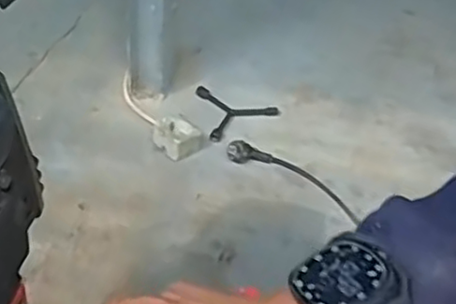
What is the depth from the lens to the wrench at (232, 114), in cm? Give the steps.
Edges: (195, 90), (279, 114)
Real size across the line of sight ≈ 15.7 cm
Size in pixels = sqrt((279 - 195)^2 + (114 - 90)^2) = 87 px
Focal length ≈ 650 px
Distance from the camera = focal length * real size / size in pixels = 650 * 15.7 / 87 = 117.3 cm
